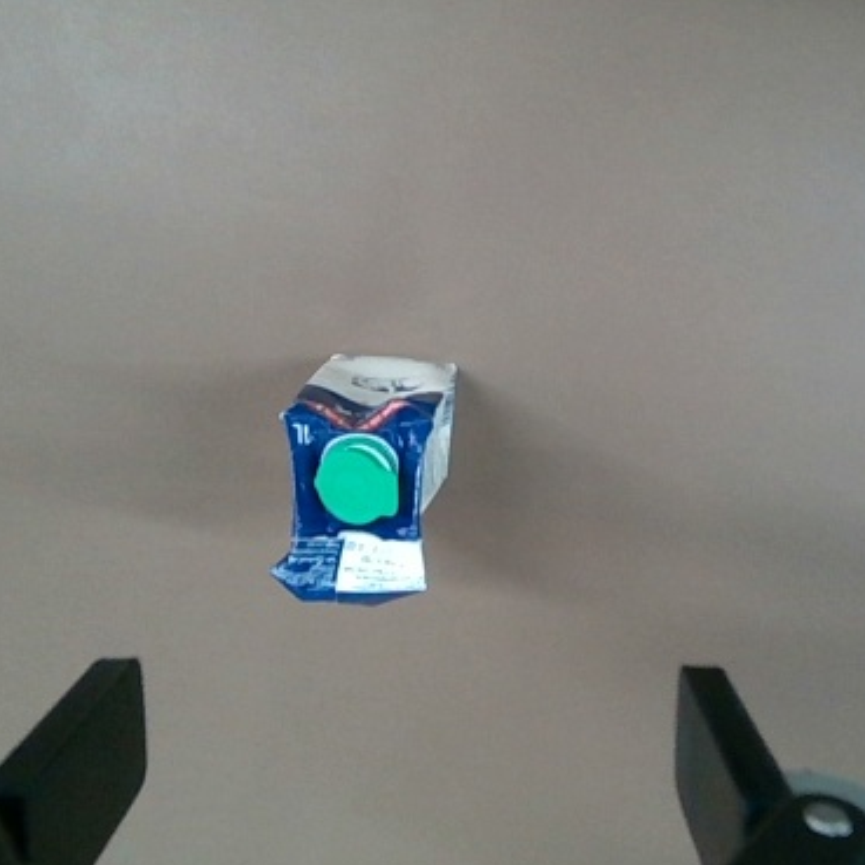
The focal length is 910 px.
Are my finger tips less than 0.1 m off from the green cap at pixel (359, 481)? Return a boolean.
False

